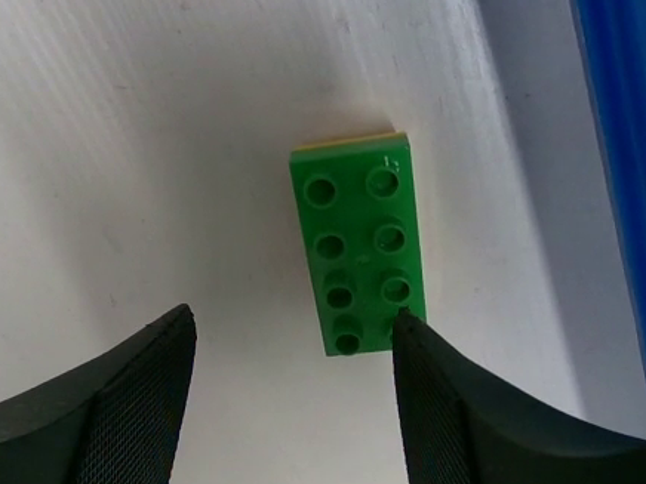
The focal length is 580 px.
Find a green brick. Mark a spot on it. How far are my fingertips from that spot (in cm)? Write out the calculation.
Where the fingertips would meet: pixel (291, 319), depth ≈ 14.9 cm
Green brick: pixel (353, 185), depth ≈ 15.2 cm
Forward = object depth - fingertip depth = 15.2 - 14.9 = 0.3 cm
Right of the fingertips ≈ 1.6 cm
Down from the fingertips ≈ -3.5 cm
Total distance = √(forward² + right² + down²) = √(0.3² + 1.6² + (-3.5)²) = 3.9 cm
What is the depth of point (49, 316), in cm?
21.1
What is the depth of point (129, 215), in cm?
19.0
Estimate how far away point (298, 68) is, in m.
0.166
